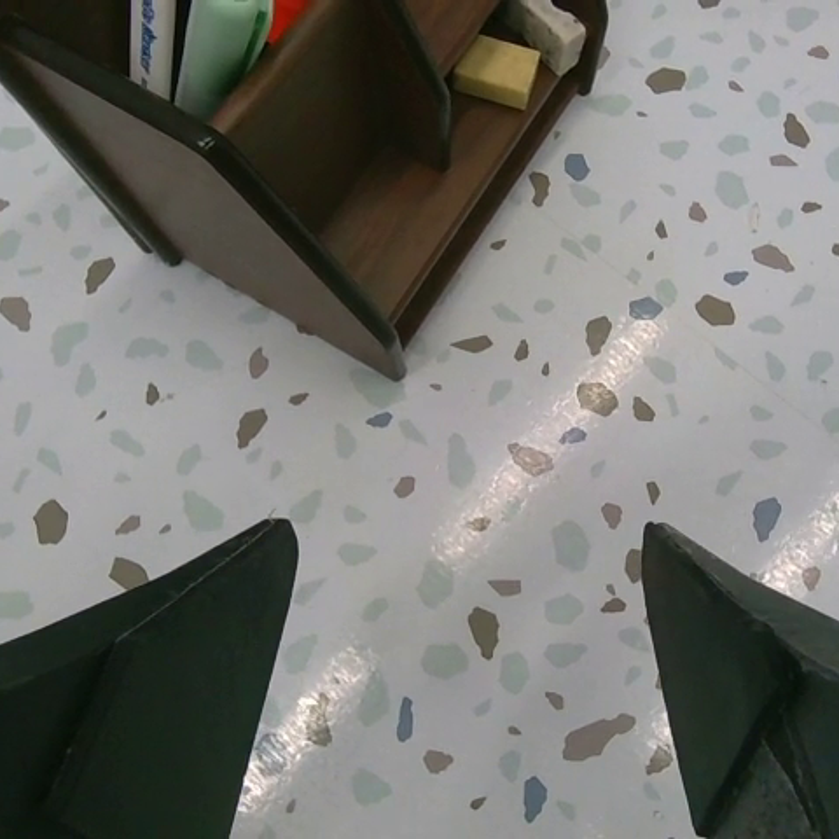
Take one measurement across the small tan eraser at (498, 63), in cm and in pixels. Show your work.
Real span ≈ 2.3 cm
Edges: (488, 98), (504, 43)
Span in the image = √((504 − 488)² + (98 − 43)²) = 57 px
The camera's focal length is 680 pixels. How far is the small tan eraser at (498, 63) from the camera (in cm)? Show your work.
Depth = focal length × real span / span in the image = 680 × 2.3 / 57 = 27.4 cm
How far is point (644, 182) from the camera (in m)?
0.333
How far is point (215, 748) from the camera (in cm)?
10.6
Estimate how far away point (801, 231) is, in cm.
32.8
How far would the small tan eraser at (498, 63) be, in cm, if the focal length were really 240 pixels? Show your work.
Depth = focal length × real span / span in the image = 240 × 2.3 / 57 = 9.7 cm
